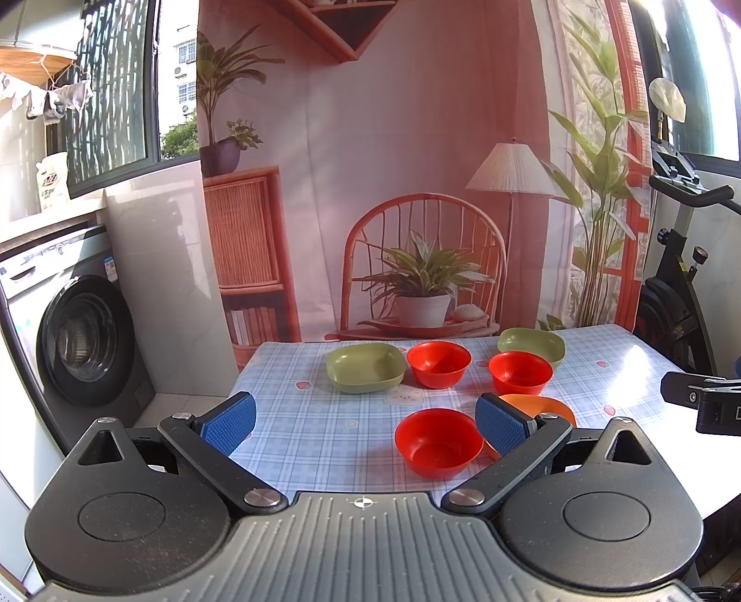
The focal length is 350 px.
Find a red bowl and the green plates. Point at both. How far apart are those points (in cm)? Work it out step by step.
Red bowl: pixel (439, 364), depth ≈ 61.8 cm
Green plates: pixel (366, 367), depth ≈ 64.4 cm
Gap across the image ≈ 13.2 cm
Depth gap = 64.4 - 61.8 = 2.6 cm
Straight-line distance = √(gap across the image² + depth gap²) = √(13.2² + 2.6²) = 13.5 cm
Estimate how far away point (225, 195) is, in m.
0.703
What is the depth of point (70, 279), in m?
0.847
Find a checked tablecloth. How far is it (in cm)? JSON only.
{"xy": [324, 431], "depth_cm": 49.1}
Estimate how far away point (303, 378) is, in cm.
62.5
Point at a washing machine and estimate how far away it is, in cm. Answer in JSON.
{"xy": [79, 343], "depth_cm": 97.3}
